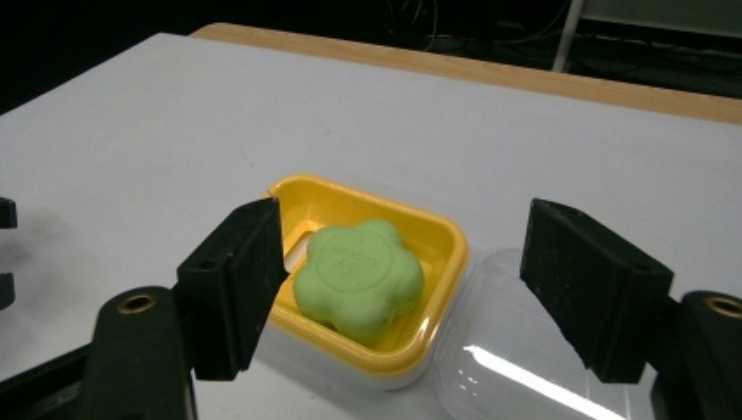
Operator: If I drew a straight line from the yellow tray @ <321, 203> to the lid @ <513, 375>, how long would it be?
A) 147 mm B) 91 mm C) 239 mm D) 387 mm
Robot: A) 147 mm
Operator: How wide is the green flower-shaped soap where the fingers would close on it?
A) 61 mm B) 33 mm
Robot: A) 61 mm
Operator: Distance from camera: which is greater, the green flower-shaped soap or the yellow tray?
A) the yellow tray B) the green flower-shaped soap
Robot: A) the yellow tray
